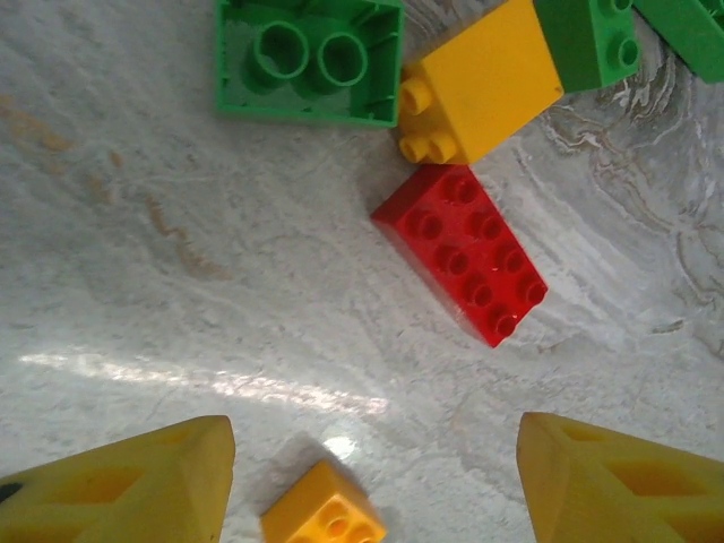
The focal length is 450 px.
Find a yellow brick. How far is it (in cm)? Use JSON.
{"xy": [489, 79], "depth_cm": 12.1}
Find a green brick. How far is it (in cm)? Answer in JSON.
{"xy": [308, 61], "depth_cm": 11.8}
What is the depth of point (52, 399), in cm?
12.7
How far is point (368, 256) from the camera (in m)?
0.155
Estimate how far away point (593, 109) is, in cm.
17.7
